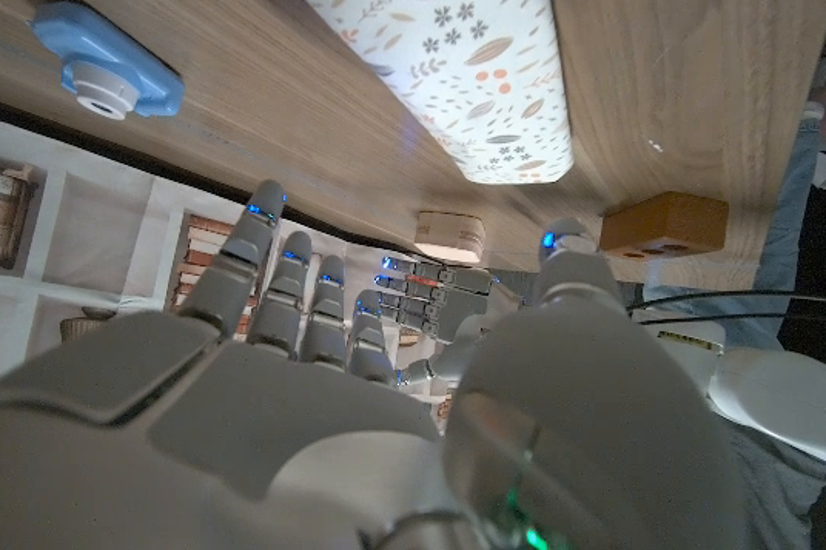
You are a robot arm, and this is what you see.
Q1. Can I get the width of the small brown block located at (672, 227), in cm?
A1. 5.7 cm

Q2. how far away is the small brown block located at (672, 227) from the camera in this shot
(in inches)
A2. 11.6 in

